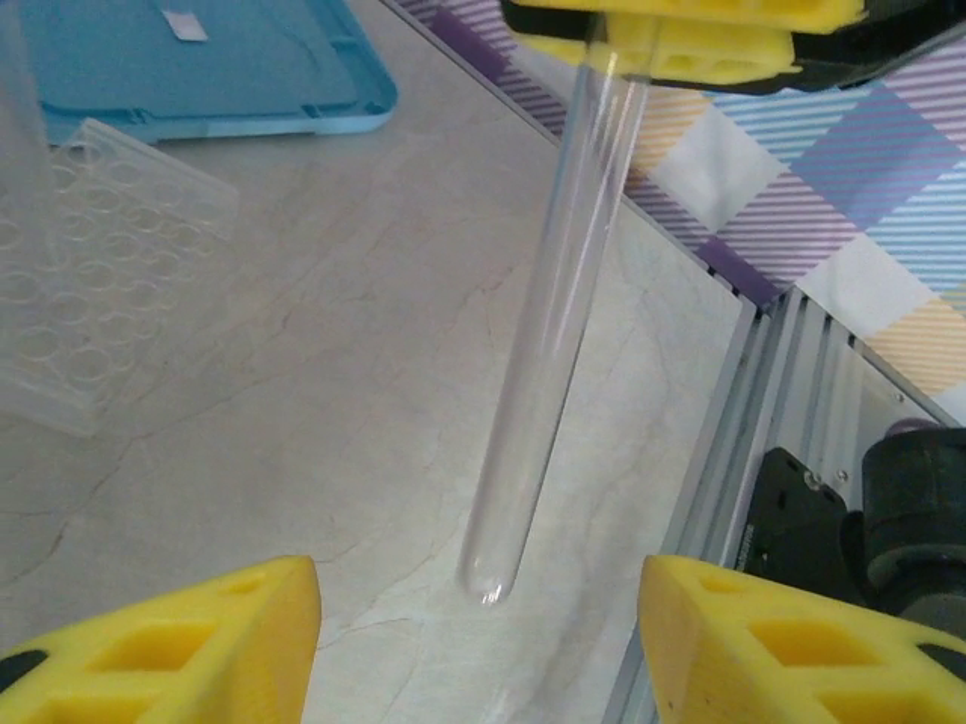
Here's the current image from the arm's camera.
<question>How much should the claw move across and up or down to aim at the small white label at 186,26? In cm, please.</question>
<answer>left: 18.4 cm, then up: 10.2 cm</answer>
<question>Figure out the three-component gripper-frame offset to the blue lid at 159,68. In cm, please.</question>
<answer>left: 18.9 cm, then up: 7.7 cm, then forward: 32.6 cm</answer>
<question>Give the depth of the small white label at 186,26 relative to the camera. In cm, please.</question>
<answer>37.5 cm</answer>
